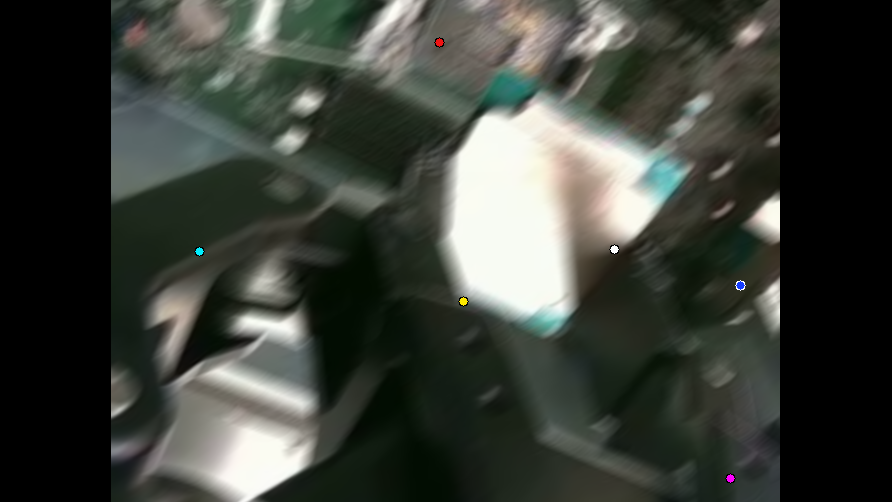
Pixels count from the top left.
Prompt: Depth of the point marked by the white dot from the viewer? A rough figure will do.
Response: Approx. 0.15 meters

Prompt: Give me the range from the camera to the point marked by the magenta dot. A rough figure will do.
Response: Approx. 0.09 meters

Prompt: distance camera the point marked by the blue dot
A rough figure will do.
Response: Approx. 0.33 meters

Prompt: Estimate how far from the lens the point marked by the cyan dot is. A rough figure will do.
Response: Approx. 0.08 meters

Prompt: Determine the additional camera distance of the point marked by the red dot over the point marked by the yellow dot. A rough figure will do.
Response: Approx. 0.21 meters

